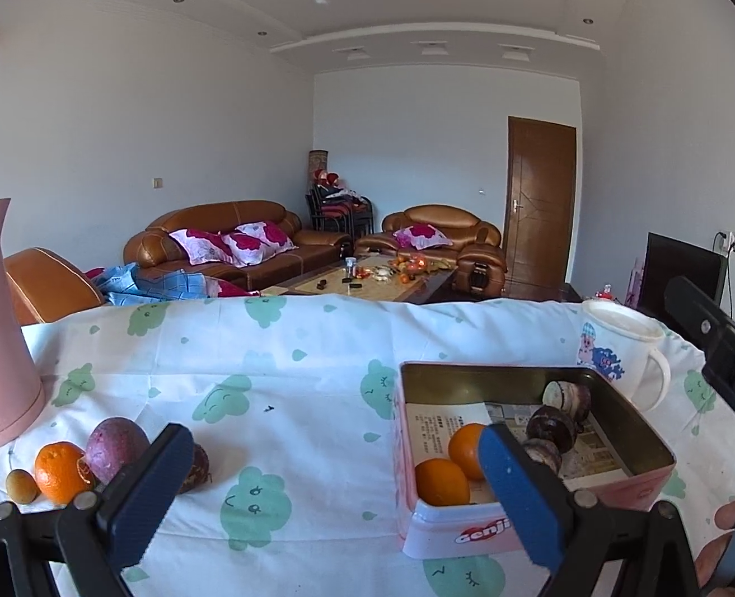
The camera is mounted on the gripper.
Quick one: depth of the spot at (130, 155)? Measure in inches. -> 80.5
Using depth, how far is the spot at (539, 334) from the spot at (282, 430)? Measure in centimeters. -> 29.7
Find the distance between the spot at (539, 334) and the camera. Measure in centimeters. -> 36.1
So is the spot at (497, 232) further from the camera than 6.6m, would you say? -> No
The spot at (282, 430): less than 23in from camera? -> Yes
